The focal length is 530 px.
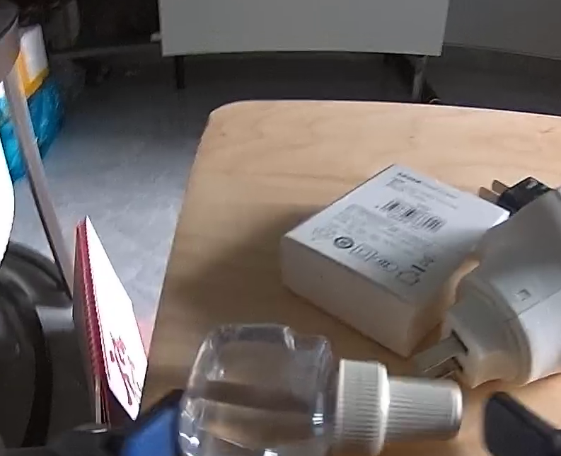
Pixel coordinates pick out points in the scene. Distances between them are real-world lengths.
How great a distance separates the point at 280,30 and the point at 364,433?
3.242ft

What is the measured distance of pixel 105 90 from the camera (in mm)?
1328

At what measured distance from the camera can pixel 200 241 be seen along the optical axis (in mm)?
224

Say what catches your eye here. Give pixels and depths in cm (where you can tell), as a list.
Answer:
- flat white box (386, 255): 17.5 cm
- clear glass bottle (259, 412)

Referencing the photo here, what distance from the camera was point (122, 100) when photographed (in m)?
1.271

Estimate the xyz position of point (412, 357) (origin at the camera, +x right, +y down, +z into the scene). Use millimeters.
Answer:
(43, 43, 167)

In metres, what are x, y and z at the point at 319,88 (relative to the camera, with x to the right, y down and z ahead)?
(0.093, -0.353, 1.308)

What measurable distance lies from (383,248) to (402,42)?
37.73 inches

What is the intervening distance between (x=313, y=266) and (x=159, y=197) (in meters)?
0.783

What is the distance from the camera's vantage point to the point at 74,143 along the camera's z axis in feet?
3.636

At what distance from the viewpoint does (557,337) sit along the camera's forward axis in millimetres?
136

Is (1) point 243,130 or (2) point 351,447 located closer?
(2) point 351,447

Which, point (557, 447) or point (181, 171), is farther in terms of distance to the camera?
point (181, 171)

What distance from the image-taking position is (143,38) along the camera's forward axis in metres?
1.178

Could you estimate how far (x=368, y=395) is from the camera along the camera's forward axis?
0.126 m

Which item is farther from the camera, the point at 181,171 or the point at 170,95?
the point at 170,95

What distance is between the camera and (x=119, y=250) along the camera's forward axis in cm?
81.4

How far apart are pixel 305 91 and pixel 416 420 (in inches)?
48.18
